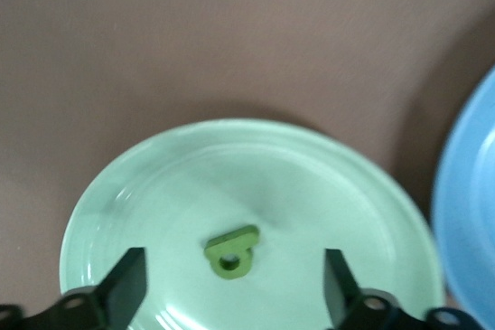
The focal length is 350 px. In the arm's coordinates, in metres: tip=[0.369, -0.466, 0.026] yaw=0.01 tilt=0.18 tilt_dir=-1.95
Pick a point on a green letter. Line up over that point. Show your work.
Green letter: at (231, 249)
Where the gripper would land: (240, 244)
Offset right in the image ≈ -0.005 m
Offset up in the image ≈ -0.003 m
Image right, in the arm's axes = (cos(yaw), sin(yaw)) = (cos(0.01), sin(0.01)) = (1.000, 0.010)
Image up, in the arm's axes = (-sin(yaw), cos(yaw)) = (-0.010, 1.000)
Move = offset right × image right + offset up × image up = -0.005 × (1.000, 0.010) + (-0.003) × (-0.010, 1.000) = (-0.005, -0.003) m
Goal = tip + move = (0.369, -0.466) + (-0.005, -0.003) = (0.364, -0.469) m
Distance to move = √((-0.005)² + (-0.003)²) = 0.006 m
Lined up already (within 0.02 m)? 0.006 < 0.02, so yes
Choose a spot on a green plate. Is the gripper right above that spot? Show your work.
Green plate: at (146, 181)
Where the gripper would land: (240, 244)
Offset right in the image ≈ -0.050 m
Offset up in the image ≈ 0.034 m
Image right, in the arm's axes = (cos(yaw), sin(yaw)) = (cos(0.01), sin(0.01)) = (1.000, 0.010)
Image up, in the arm's axes = (-sin(yaw), cos(yaw)) = (-0.010, 1.000)
Move = offset right × image right + offset up × image up = -0.050 × (1.000, 0.010) + 0.034 × (-0.010, 1.000) = (-0.050, 0.034) m
Goal = tip + move = (0.369, -0.466) + (-0.050, 0.034) = (0.319, -0.432) m
Distance to move = √((-0.050)² + 0.034²) = 0.060 m
Lined up (within 0.02 m)? 0.060 ≥ 0.02, so no
